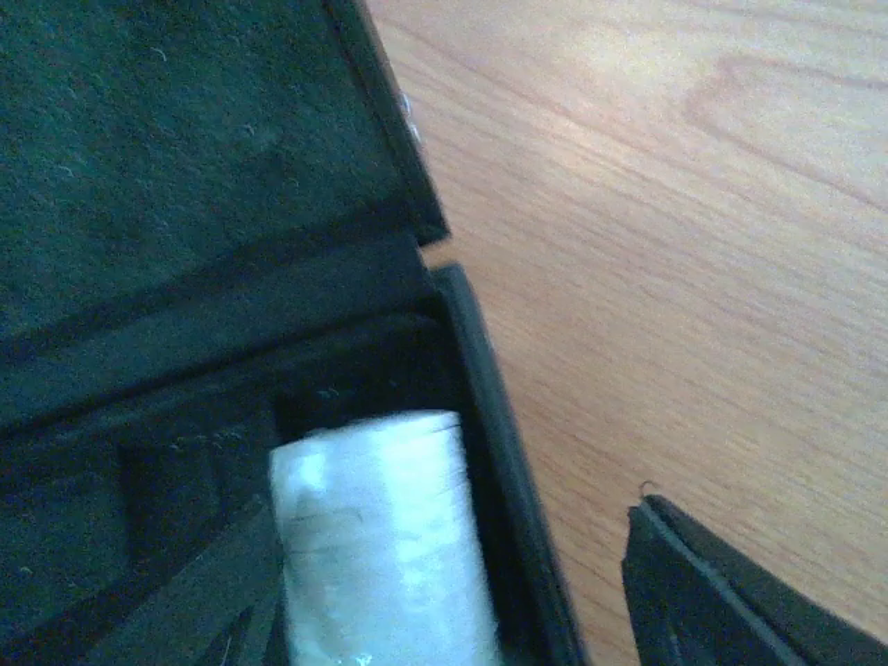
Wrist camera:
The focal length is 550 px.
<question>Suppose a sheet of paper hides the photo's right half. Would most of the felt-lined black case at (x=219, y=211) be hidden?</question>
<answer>No.</answer>
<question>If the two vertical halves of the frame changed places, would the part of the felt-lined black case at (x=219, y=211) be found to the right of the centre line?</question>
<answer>Yes.</answer>
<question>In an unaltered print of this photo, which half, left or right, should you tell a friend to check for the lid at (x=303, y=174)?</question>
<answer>Left.</answer>
